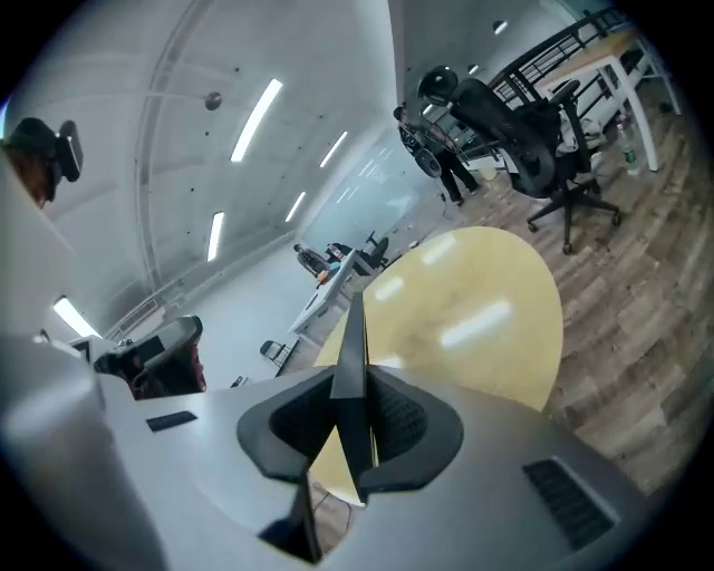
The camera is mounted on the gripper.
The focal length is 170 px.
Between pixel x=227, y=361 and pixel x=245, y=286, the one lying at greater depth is pixel x=245, y=286.
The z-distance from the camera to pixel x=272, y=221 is 622 cm.
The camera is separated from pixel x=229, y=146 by 212 cm.
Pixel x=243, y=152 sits 175 cm from the camera.
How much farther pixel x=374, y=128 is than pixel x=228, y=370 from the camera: 123 cm.
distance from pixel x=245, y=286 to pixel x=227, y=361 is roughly 218 cm
